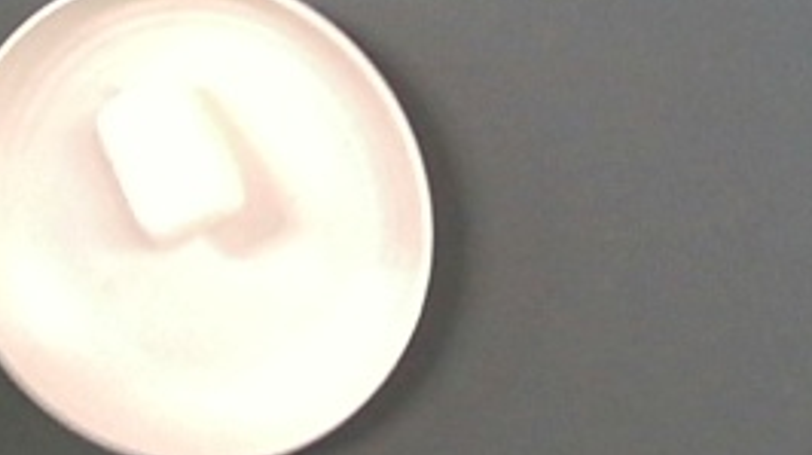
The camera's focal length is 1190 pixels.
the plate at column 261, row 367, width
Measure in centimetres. 19.8 centimetres
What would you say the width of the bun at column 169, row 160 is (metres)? 0.048 metres
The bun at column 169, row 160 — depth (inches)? 17.0 inches
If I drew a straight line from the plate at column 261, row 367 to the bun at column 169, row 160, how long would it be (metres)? 0.097 metres
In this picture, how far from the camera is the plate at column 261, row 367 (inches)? 18.8 inches
